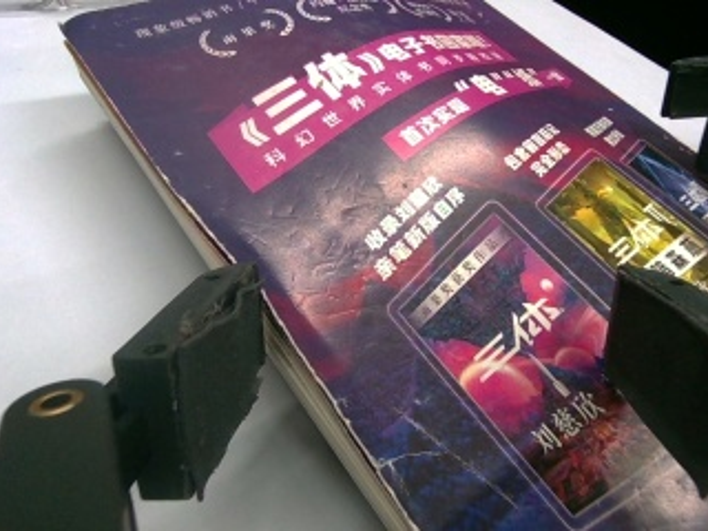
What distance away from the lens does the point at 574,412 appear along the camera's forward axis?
114mm

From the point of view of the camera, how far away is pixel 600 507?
97 mm

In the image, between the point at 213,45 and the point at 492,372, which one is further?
the point at 213,45

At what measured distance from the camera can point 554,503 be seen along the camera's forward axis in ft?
0.313

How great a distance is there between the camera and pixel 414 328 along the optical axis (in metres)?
0.129

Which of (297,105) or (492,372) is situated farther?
(297,105)

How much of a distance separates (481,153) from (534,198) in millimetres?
27

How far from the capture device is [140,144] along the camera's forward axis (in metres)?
0.175

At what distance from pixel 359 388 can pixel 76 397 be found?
0.059 metres

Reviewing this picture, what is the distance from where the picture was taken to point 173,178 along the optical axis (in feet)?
0.549

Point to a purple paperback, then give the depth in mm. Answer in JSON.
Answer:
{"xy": [417, 222], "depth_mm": 161}

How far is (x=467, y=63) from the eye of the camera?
21.4 centimetres

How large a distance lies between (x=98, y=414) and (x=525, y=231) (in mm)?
139

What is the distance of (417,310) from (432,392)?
0.027 metres

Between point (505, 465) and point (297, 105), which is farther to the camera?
point (297, 105)

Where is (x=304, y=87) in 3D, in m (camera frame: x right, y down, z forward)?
(-0.020, -0.073, 0.198)

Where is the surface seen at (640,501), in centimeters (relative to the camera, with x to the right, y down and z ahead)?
(6.1, 5.0, 9.8)

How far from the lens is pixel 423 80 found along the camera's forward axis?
7.97 inches
